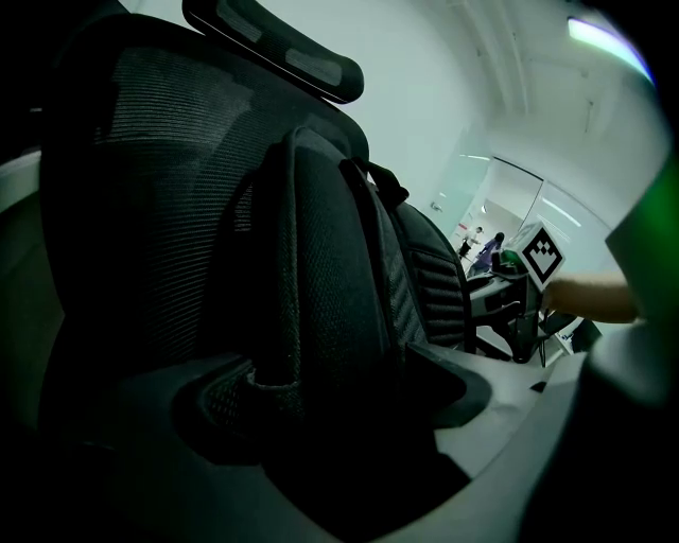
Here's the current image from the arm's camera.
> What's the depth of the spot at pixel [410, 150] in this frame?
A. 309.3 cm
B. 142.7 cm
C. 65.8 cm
B
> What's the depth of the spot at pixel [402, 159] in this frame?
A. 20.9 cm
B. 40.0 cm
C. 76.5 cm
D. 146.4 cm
D
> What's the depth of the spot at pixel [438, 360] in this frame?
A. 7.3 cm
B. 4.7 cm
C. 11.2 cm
A
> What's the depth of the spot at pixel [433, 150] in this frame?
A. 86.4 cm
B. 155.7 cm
B
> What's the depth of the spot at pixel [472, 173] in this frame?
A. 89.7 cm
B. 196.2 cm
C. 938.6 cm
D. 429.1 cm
B
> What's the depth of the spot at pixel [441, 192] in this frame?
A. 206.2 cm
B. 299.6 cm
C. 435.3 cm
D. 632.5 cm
A
